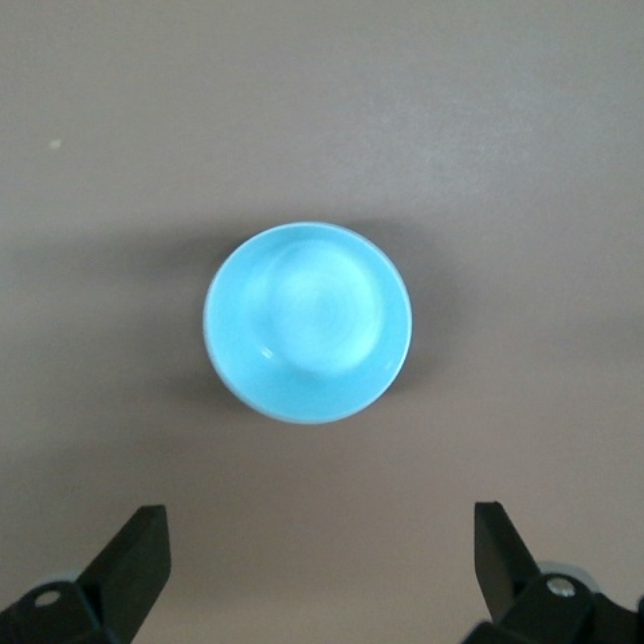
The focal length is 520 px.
Prompt: Does the blue bowl measure less than 8.3 cm from side to side? Answer yes or no.
Response: no

Prompt: Looking at this photo, what's the depth of the blue bowl? Use a full sentence.
Response: Looking through the camera, the blue bowl is about 34.8 cm away.

